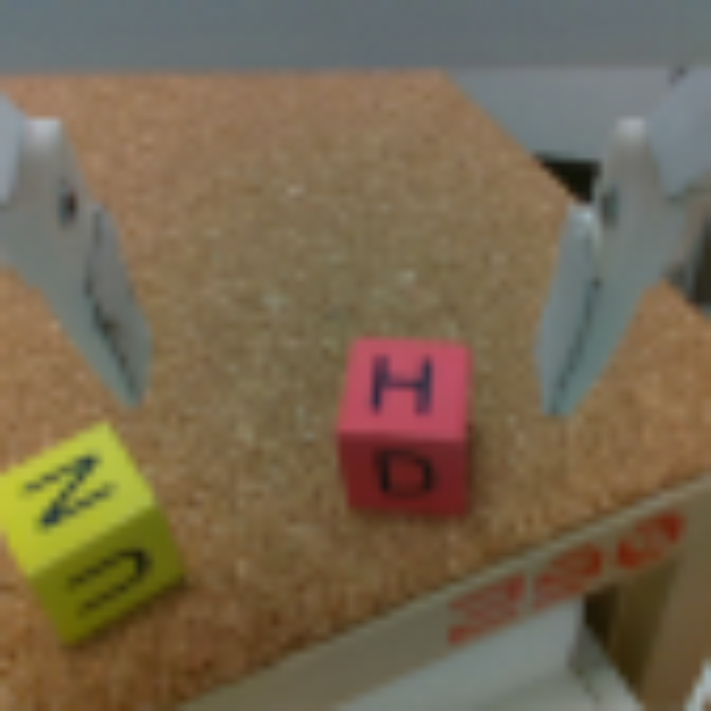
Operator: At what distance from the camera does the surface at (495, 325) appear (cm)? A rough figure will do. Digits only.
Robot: 31
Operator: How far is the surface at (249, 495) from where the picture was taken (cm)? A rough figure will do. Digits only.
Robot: 27
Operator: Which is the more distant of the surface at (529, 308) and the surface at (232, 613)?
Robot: surface at (529, 308)
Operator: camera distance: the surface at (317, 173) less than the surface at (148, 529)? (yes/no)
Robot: no
